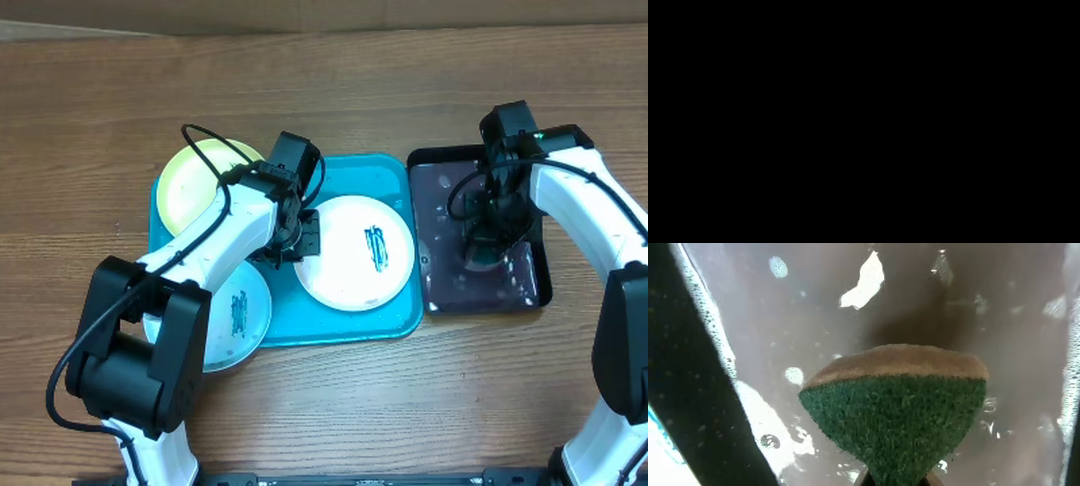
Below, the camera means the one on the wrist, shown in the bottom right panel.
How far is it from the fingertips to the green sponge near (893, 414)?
3.7 cm.

